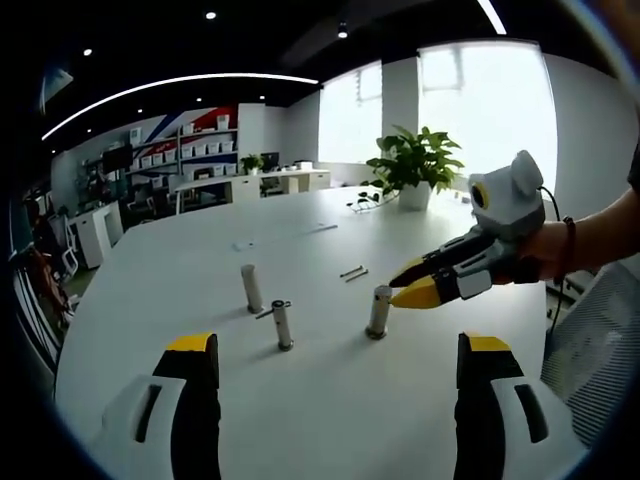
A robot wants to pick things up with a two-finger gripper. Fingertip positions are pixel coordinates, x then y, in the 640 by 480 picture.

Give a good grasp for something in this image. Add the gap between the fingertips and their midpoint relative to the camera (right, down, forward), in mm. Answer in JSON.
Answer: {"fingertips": [[240, 337], [308, 318]], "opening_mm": 75, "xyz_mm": [-59, 87, 199]}

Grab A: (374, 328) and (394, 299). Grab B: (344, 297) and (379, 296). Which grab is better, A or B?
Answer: A

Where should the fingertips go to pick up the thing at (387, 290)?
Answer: [[351, 308], [411, 313]]

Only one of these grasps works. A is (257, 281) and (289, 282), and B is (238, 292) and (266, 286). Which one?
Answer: B

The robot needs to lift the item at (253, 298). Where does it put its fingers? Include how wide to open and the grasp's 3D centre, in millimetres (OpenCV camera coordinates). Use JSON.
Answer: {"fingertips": [[237, 290], [266, 285]], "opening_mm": 41, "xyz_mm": [-106, 59, 260]}

